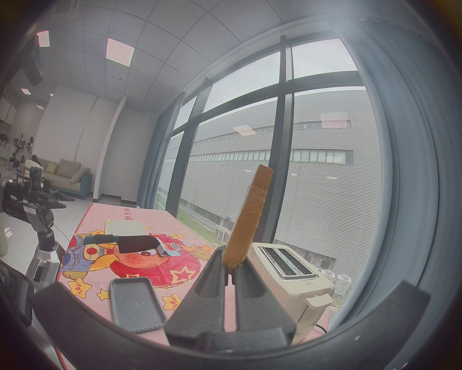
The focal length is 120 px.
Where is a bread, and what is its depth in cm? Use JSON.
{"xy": [248, 216], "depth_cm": 7.1}
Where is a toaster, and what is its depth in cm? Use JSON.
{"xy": [288, 276], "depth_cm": 18.7}
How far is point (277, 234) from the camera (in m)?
0.726
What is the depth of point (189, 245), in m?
0.540
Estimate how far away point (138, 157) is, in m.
3.128
